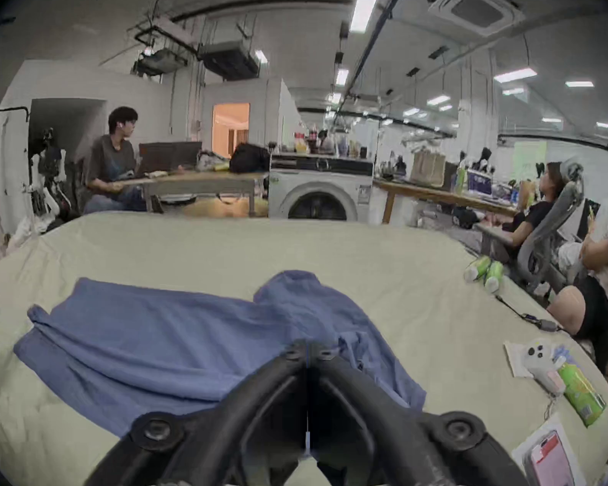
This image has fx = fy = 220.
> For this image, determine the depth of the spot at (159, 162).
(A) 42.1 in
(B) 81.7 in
(A) 42.1 in
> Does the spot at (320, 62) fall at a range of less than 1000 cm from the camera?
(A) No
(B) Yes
(B) Yes
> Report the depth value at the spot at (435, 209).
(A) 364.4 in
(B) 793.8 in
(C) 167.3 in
(C) 167.3 in
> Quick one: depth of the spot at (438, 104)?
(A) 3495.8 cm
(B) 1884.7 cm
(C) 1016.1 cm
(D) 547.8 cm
(D) 547.8 cm
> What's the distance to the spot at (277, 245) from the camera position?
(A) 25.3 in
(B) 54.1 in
(A) 25.3 in
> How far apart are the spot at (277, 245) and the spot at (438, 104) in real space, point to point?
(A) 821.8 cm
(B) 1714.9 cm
(A) 821.8 cm
